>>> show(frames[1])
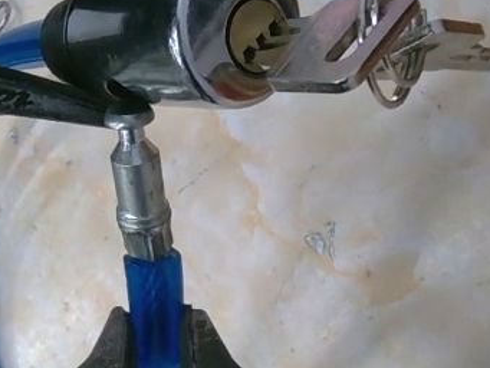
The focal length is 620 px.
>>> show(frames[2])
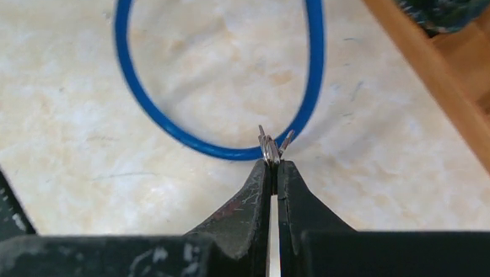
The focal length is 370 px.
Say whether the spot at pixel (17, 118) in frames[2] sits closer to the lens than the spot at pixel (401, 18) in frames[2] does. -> No
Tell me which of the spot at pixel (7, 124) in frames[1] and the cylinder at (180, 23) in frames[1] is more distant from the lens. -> spot at pixel (7, 124) in frames[1]
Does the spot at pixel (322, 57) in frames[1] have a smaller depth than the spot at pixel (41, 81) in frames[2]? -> Yes
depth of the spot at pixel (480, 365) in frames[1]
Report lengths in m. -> 0.177
